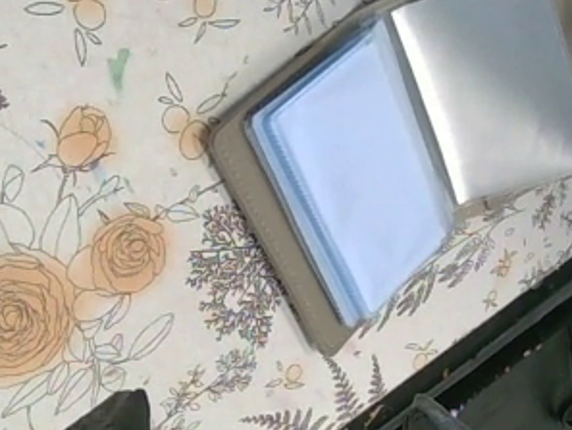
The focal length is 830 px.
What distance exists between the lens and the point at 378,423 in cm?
36.2

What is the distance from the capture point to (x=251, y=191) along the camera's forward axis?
28.5cm

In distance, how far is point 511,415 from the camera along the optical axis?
0.417 m

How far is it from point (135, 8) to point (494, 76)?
130 millimetres

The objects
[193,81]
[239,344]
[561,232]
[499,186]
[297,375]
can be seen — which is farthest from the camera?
[561,232]

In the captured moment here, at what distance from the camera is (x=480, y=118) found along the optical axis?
319 mm

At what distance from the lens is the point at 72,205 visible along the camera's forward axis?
25.0 cm

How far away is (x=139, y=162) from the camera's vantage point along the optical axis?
0.262m

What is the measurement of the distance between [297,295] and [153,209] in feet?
0.221

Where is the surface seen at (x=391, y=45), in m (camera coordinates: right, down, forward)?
(0.038, -0.060, 0.305)

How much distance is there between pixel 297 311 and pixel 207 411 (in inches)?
1.98

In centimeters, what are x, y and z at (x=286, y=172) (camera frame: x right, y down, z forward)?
(0.0, -1.4, 28.7)

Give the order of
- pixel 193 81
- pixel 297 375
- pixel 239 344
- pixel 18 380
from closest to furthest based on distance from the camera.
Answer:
pixel 18 380
pixel 193 81
pixel 239 344
pixel 297 375

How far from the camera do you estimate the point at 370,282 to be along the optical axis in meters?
0.316

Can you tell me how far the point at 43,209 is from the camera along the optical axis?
0.245 meters

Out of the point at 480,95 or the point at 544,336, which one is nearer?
the point at 480,95

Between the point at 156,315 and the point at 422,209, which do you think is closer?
the point at 156,315

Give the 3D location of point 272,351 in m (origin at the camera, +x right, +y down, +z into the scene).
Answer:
(-0.005, 0.052, 0.311)

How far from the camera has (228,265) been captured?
0.954 ft

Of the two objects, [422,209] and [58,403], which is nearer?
[58,403]

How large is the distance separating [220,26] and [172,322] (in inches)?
3.87

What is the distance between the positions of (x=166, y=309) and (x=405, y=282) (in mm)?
117

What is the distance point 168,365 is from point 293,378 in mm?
59
